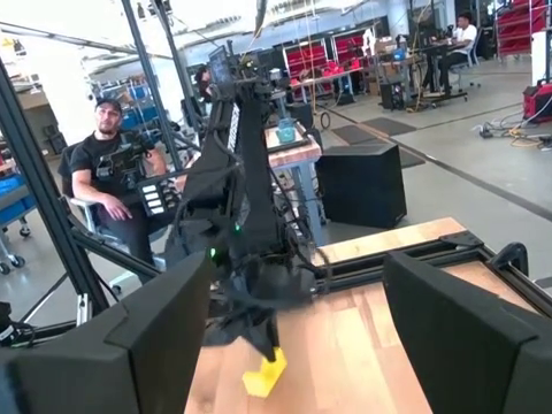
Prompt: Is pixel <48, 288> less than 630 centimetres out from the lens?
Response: yep

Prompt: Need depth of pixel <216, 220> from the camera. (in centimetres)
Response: roughly 45 centimetres

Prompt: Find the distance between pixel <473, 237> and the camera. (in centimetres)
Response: roughly 72 centimetres

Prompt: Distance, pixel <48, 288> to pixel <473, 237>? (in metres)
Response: roughly 3.25 metres

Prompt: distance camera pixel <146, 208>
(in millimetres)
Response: roughly 2010 millimetres

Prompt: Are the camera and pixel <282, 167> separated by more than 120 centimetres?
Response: yep

